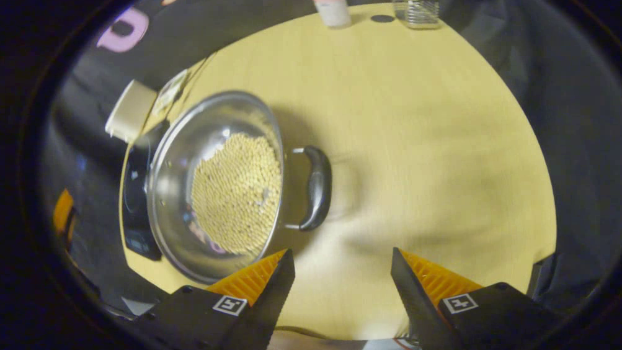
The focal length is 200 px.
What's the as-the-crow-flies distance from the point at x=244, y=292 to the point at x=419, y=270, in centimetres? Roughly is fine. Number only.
11
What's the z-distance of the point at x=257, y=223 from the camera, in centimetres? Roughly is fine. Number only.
25
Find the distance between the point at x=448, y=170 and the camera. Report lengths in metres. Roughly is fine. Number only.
0.19
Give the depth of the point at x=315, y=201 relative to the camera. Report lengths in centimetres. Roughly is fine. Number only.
16
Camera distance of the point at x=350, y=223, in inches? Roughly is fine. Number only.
8
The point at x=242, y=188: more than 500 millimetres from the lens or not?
No
